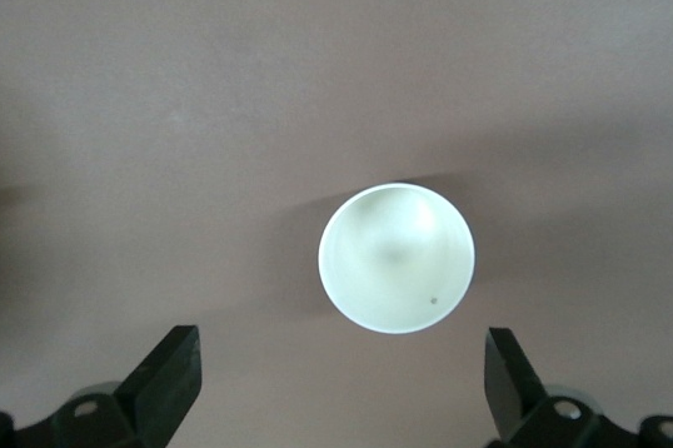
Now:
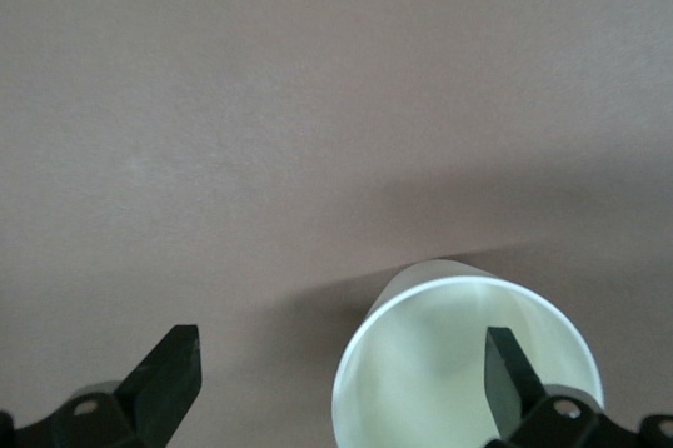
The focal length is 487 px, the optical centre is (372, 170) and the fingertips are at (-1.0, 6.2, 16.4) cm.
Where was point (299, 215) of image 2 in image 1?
[295, 152]
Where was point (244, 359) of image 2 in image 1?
[256, 251]
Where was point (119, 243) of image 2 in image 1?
[167, 172]
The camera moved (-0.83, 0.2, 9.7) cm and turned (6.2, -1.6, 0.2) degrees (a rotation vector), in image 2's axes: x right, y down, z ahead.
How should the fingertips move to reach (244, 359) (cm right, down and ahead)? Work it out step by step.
Same point in image 1: (256, 251)
Lens distortion: small
With the camera's turn undone = (256, 251) rotated by (-6.2, 1.6, -0.2) degrees = (268, 306)
Disparity in y = 306 - 359 = -53 px
Pixels from centre = 306 - 170 = 136 px
Depth = (focal length × move down - pixels from centre × move ahead) / disparity = (487 × 0.2 - 136 × 9.7) / (-53) = (97.4 - 1319.2) / (-53) = -1221.8 / (-53) = 23.1 cm
Right of the camera = (x - centre x) × depth / focal length = (244 - 372) × 23.1 / 487 = -6.1 cm
Down from the camera = (y - centre y) × depth / focal length = (359 - 170) × 23.1 / 487 = 9.0 cm
Offset = (right, down, depth) - fingertips = (-6.1, 9.0, 23.1) - (-1.0, 6.2, 16.4) = (-5.1, 2.8, 6.7) cm
Between the fingers? no
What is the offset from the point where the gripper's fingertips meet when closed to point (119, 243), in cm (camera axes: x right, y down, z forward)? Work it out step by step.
Same point in image 1: (167, 172)
Lens distortion: small
With the camera's turn undone = (167, 172) rotated by (-6.2, 1.6, -0.2) degrees = (182, 225)
Disparity in x = 182 - 119 = 63 px
Pixels from centre = 182 - 372 = -190 px
Depth = (focal length × move right - pixels from centre × move ahead) / disparity = (487 × (-0.83) - (-190) × 9.7) / 63 = (-404.21 - (-1843)) / 63 = 1438.79 / 63 = 22.8 cm
Right of the camera = (x - centre x) × depth / focal length = (119 - 372) × 22.8 / 487 = -11.8 cm
Down from the camera = (y - centre y) × depth / focal length = (243 - 170) × 22.8 / 487 = 3.4 cm
Offset = (right, down, depth) - fingertips = (-11.8, 3.4, 22.8) - (-1.0, 6.2, 16.4) = (-10.8, -2.8, 6.4) cm
Between the fingers? no
